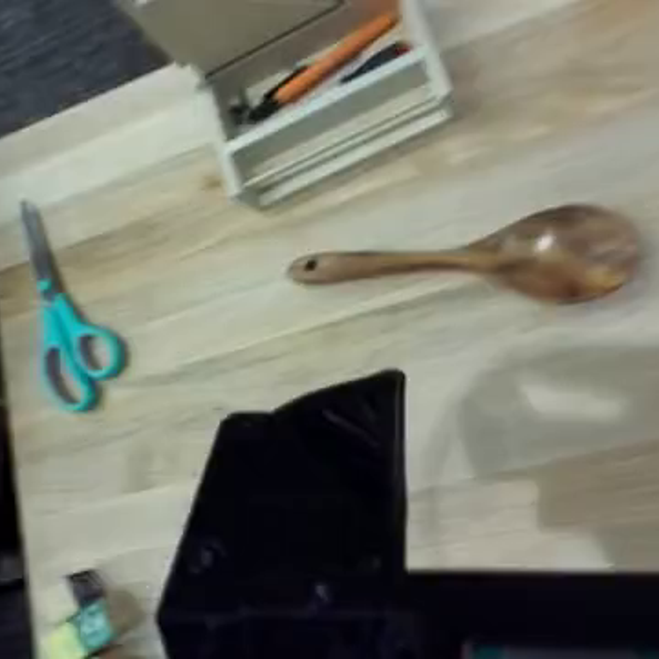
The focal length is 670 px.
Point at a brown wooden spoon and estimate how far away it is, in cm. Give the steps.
Position in the image: (562, 255)
Edge pixels: (317, 254), (637, 254)
Span in pixels = 637 - 317 = 320 px
Physical span ≈ 23.5 cm
Depth = focal length * physical span / span in pixels = 670 * 23.5 / 320 = 49.2 cm
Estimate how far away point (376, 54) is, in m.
0.528
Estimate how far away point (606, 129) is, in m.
0.470
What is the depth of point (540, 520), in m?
0.453
